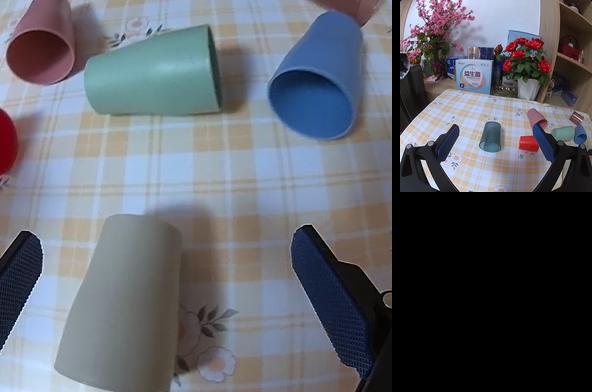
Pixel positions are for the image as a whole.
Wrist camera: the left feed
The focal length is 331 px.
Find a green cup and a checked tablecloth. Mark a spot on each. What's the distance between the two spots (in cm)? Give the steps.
Green cup: pixel (153, 71), depth ≈ 24.0 cm
Checked tablecloth: pixel (222, 177), depth ≈ 25.2 cm
Gap in the image plane ≈ 9.5 cm
Depth gap = 25.2 - 24.0 = 1.2 cm
Distance = sqrt(gap in the image plane^2 + depth gap^2) = sqrt(9.5^2 + 1.2^2) = 9.6 cm
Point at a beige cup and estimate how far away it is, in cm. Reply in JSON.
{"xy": [124, 305], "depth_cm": 16.1}
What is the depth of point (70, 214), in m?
0.26
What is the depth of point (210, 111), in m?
0.26
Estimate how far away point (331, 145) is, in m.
0.25
